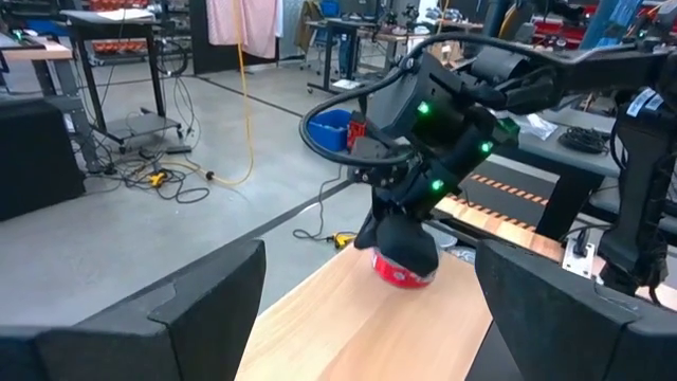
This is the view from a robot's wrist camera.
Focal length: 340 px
1. How far is the red-sided tin located at (396, 279) in front of your fingers, counting only the direction they point (millimetres)? Tell me briefly.
Estimated 255 millimeters.
2. Operator question: how far should I jog the arm left/right and up/down to center on the red-sided tin located at (396, 279) (millimetres)? Answer in a sentence.
It needs 55 millimeters right and 182 millimeters down.
